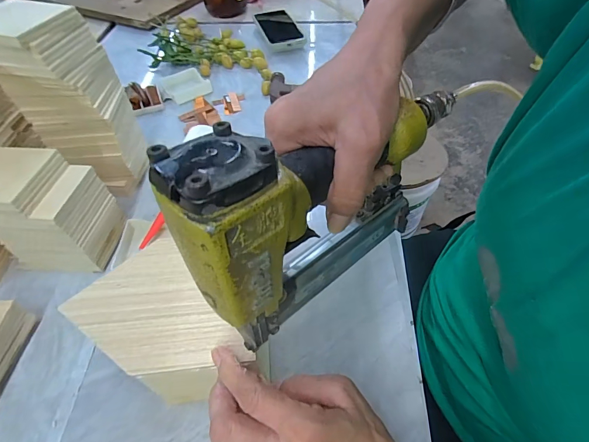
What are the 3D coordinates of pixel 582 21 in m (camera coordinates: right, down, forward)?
(0.162, -0.111, 0.188)

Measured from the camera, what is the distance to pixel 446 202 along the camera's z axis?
1.350m

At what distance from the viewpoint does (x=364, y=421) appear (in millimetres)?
224

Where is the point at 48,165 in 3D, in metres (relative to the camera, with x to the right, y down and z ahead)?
(-0.239, -0.055, 0.365)

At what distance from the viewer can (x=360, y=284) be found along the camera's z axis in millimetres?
370

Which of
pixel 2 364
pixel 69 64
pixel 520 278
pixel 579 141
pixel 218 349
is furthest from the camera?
pixel 69 64

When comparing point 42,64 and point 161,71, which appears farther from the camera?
point 161,71

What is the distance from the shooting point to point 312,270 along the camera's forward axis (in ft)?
0.816

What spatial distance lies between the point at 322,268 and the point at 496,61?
92.45 inches

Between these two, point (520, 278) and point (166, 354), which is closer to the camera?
point (520, 278)

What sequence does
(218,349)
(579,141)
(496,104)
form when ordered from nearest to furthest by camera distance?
1. (579,141)
2. (218,349)
3. (496,104)

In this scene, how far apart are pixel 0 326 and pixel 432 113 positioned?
410mm

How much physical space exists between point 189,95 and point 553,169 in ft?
1.913

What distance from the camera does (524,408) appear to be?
0.711 ft

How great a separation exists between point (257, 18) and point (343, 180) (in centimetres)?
77.2

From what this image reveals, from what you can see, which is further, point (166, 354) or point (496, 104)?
point (496, 104)

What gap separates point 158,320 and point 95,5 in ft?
3.208

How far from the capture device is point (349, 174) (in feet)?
0.608

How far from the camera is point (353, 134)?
17.8 centimetres

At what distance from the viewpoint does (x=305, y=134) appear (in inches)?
7.38

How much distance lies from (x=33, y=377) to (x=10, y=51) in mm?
307

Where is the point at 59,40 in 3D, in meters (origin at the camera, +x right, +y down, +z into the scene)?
(-0.231, -0.179, 0.369)

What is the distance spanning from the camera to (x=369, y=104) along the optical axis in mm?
181
